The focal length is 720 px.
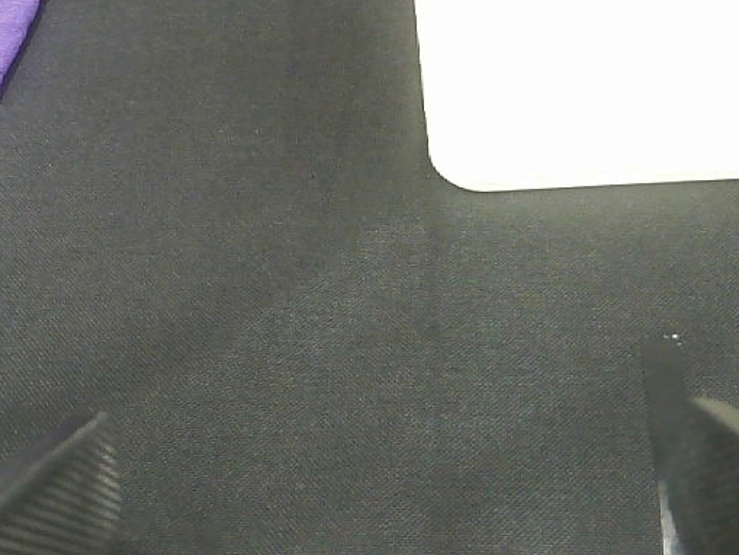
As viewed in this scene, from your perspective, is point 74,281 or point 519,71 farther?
point 74,281

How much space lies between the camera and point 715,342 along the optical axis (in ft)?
1.196

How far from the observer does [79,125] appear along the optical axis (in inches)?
18.16

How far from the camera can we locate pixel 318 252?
1.322 feet

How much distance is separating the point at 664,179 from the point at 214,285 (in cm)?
26.4

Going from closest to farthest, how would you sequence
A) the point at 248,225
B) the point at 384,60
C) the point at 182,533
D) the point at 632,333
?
the point at 182,533 < the point at 632,333 < the point at 248,225 < the point at 384,60

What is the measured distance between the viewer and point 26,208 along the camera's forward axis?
42.8 centimetres

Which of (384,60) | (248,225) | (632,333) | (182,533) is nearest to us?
(182,533)

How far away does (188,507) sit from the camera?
1.091 feet

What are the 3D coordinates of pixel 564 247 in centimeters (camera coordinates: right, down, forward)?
(10.7, -1.6, 39.8)

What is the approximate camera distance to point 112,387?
365 mm

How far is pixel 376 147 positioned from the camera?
1.451 feet

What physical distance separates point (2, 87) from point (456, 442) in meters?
0.372

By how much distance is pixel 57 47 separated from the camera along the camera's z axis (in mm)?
501

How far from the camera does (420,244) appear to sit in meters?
0.403

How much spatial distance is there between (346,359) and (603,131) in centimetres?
18.1

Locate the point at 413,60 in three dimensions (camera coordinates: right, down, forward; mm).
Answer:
(29, -144, 482)

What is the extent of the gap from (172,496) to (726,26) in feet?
1.066

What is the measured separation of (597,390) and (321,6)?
1.074ft

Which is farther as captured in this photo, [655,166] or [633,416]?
[655,166]

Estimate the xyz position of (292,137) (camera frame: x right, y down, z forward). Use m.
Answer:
(-0.047, -0.087, 0.449)

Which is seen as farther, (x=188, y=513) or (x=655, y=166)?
(x=655, y=166)

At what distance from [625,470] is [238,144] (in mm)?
285
